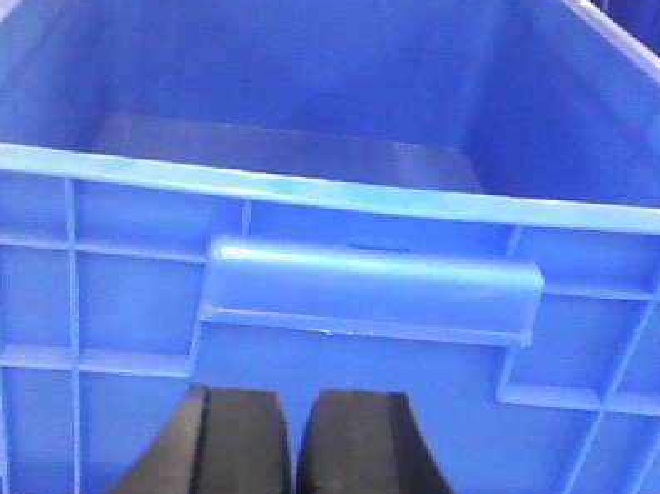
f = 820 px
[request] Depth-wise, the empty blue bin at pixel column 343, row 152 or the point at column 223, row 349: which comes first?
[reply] the point at column 223, row 349
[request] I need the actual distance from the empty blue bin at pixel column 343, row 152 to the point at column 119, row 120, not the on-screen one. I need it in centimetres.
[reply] 18.6 cm
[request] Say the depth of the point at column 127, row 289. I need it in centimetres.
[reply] 28.7 cm
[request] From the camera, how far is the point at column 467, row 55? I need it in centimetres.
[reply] 66.6 cm
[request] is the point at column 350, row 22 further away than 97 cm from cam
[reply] no
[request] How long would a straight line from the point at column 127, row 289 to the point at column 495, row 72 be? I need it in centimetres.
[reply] 43.0 cm
